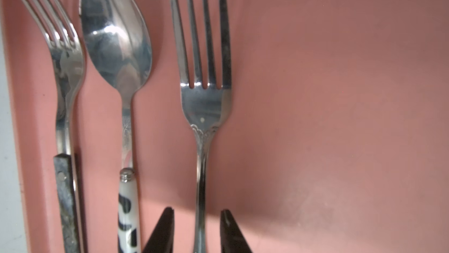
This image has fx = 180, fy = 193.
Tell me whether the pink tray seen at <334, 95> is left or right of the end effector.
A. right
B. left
A
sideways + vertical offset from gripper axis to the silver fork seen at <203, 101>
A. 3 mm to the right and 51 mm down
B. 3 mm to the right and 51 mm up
B
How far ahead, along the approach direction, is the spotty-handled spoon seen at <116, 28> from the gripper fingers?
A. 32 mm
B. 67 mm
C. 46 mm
A
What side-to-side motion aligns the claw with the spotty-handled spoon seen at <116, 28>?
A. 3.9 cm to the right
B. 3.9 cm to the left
B
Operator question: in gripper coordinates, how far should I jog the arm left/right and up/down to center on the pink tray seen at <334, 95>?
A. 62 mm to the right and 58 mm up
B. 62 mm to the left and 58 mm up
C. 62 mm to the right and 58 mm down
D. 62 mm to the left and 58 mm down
A
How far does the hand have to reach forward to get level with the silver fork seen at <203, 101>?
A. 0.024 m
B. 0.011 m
A
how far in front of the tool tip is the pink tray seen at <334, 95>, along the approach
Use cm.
1.4 cm.
